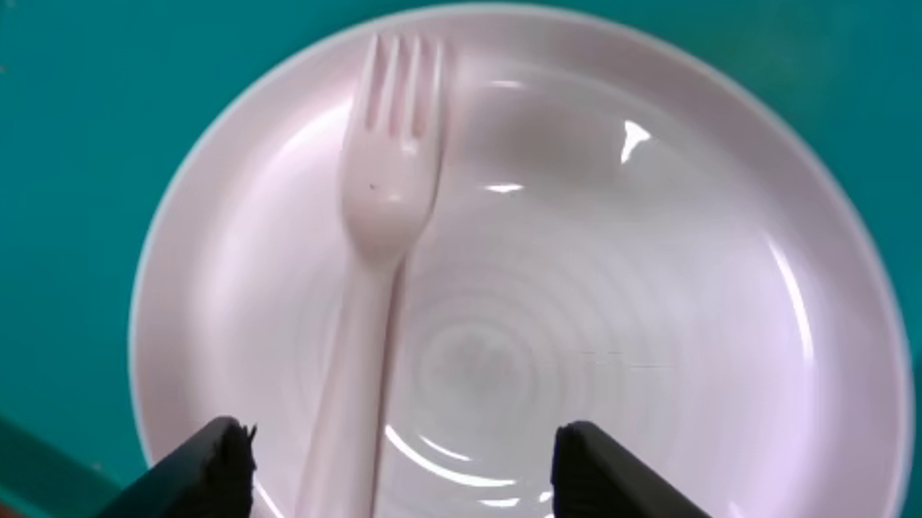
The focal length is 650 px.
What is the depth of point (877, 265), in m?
0.13
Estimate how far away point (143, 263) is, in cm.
17.3
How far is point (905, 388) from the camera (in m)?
0.13
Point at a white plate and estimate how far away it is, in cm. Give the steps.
Position in the image: (645, 283)
Opposite edges: (135, 290), (889, 290)
Size in the image = 889 - 135 = 754 px
Actual size ≈ 18.0 cm
Distance = focal length · actual size / size in the image = 650 · 18.0 / 754 = 15.5 cm
